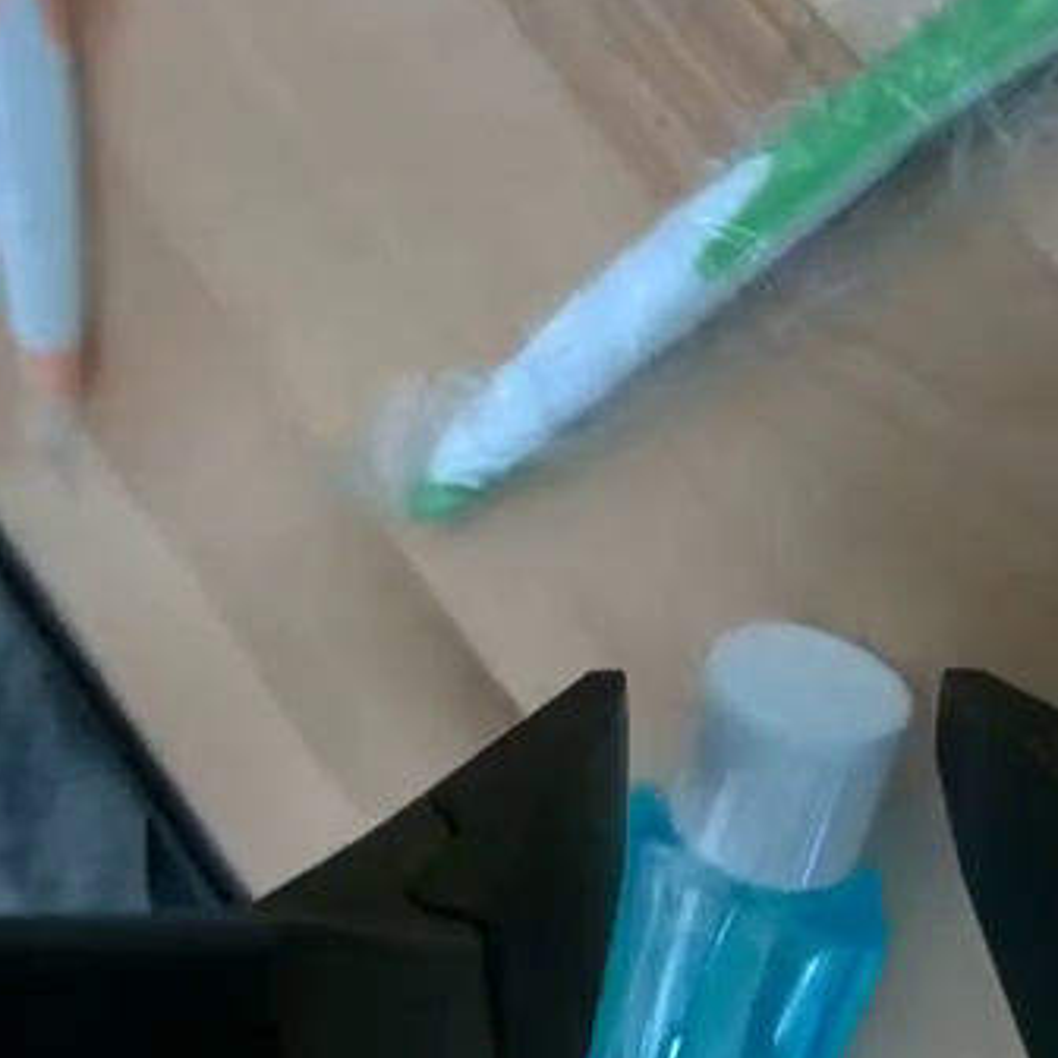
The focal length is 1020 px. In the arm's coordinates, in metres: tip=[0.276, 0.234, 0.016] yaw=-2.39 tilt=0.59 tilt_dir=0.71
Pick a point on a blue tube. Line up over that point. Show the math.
Blue tube: at (744, 876)
Spot straight below the gripper: (819, 678)
Offset right in the picture ≈ -0.004 m
Offset up in the picture ≈ -0.023 m
Picture right, in the arm's axes = (cos(yaw), sin(yaw)) = (cos(-2.39), sin(-2.39)) = (-0.731, -0.683)
Picture up, in the arm's axes = (-sin(yaw), cos(yaw)) = (0.683, -0.731)
Move = offset right × picture right + offset up × picture up = -0.004 × (-0.731, -0.683) + (-0.023) × (0.683, -0.731) = (-0.013, 0.020) m
Target = tip + move = (0.276, 0.234) + (-0.013, 0.020) = (0.263, 0.254) m
Length of the move = √((-0.013)² + 0.020²) = 0.024 m
Already lined up (within 0.02 m)? 0.024 ≥ 0.02, so no
